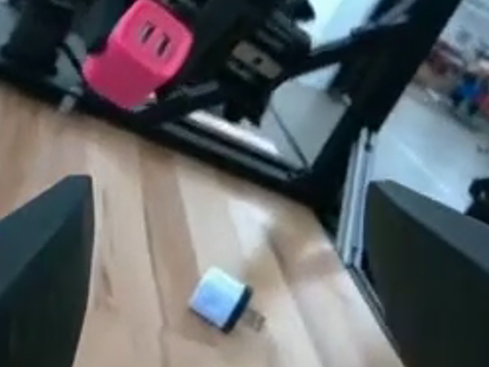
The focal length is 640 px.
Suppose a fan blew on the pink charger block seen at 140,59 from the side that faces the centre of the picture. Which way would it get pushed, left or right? left
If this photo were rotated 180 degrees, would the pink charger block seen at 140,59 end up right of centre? yes
